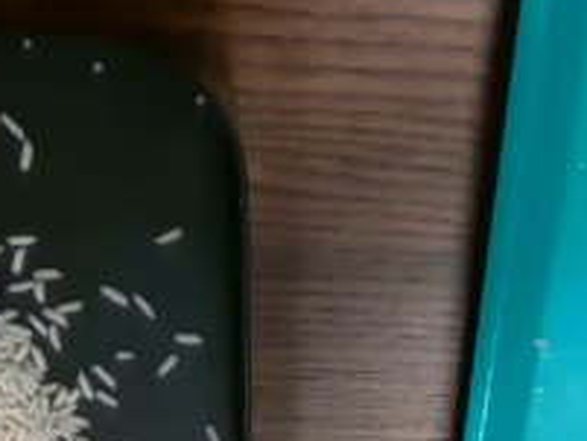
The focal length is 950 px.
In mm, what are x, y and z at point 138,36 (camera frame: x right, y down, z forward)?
(-31, -37, 203)

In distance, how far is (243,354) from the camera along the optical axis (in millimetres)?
227

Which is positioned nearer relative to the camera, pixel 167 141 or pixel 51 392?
pixel 167 141

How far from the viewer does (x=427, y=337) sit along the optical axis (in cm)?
22.4

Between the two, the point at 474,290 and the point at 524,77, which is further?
the point at 474,290

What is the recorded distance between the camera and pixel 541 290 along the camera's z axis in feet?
0.70

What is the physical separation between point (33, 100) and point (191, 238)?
0.140 ft

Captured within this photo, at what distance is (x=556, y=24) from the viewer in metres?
0.19

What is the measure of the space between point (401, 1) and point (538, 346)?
8.5 centimetres

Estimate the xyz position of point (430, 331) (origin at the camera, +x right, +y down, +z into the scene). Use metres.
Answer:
(0.033, 0.026, 0.223)

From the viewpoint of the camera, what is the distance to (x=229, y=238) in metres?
0.21

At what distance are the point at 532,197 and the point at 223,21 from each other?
0.244ft

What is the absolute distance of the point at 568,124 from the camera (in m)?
0.20

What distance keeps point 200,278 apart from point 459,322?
0.06 metres

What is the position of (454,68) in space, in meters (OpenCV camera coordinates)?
(0.034, -0.032, 0.199)

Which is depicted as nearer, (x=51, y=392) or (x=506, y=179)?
(x=506, y=179)

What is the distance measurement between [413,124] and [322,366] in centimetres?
6.4

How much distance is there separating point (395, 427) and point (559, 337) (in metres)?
0.05

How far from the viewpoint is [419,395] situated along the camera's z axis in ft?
0.76

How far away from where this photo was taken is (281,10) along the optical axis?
0.20m

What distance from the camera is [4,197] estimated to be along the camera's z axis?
0.22 meters
